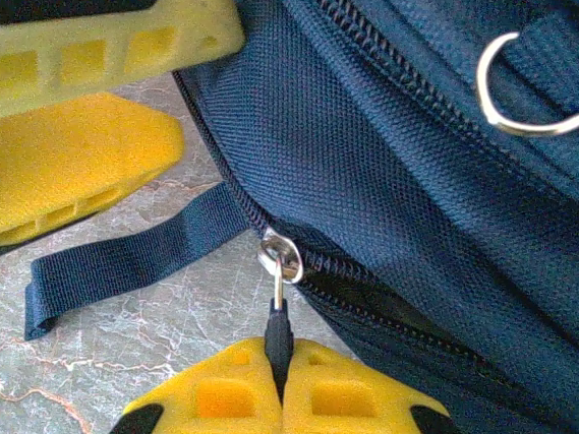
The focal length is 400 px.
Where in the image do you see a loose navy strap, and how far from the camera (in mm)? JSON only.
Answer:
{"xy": [129, 265], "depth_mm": 169}

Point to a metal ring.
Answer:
(526, 82)

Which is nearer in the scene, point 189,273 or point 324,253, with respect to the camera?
point 324,253

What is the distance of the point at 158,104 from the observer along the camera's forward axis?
19.7cm

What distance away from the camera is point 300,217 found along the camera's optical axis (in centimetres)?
8.3

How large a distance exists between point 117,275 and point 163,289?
20 millimetres

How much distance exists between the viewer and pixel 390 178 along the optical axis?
0.076m

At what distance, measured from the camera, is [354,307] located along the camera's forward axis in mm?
96

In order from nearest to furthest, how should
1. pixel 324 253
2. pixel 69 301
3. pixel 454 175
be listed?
pixel 454 175
pixel 324 253
pixel 69 301

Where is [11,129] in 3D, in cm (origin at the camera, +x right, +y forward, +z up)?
(-7.5, 10.5, 2.4)

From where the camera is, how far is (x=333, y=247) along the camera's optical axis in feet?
0.286

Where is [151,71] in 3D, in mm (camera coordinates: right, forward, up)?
(-26, 74, 27)

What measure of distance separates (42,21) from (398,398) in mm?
76

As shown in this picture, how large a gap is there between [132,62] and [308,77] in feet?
0.108

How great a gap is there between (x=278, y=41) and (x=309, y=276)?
0.175ft

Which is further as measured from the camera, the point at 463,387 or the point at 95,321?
the point at 95,321

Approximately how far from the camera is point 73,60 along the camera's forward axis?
2.43 inches

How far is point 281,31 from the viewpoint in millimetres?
80

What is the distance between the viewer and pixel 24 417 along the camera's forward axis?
0.172 metres
